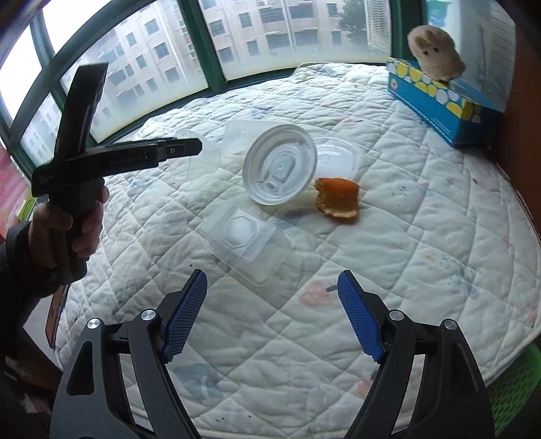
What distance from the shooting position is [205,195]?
0.869ft

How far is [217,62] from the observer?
1.550 ft

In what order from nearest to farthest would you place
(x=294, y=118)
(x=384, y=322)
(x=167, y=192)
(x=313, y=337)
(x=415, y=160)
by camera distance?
1. (x=384, y=322)
2. (x=313, y=337)
3. (x=415, y=160)
4. (x=167, y=192)
5. (x=294, y=118)

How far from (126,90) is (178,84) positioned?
0.209 meters

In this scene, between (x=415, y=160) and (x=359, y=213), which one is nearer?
(x=359, y=213)

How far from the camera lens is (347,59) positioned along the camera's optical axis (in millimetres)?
485

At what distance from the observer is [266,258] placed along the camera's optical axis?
19.4cm

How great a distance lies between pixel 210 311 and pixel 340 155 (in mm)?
238

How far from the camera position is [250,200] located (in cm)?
24.3

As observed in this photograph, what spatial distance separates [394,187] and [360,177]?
0.043 meters

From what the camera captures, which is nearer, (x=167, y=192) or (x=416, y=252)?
(x=416, y=252)

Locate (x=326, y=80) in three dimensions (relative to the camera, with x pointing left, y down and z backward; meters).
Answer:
(-0.136, -0.350, -0.431)

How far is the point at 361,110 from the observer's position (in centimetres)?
31.9

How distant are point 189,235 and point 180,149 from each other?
0.331 ft

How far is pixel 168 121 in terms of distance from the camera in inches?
18.99

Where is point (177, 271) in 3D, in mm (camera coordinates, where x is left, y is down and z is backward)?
(103, 58, -205)

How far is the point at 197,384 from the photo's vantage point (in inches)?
5.10

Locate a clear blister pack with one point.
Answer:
[247, 239]
